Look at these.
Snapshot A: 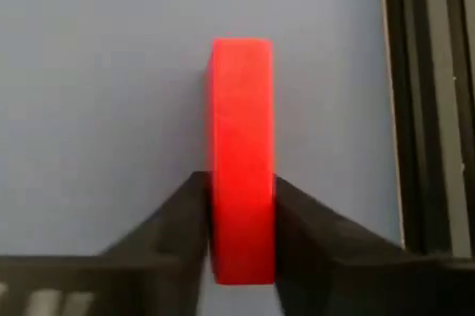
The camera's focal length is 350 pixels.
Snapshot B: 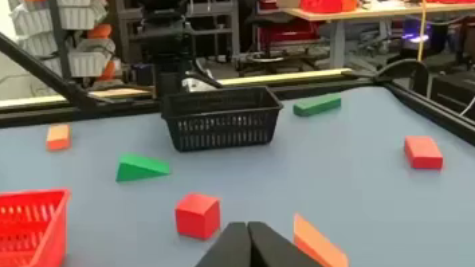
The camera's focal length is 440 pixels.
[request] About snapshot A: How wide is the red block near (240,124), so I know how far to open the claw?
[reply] 1.5 centimeters
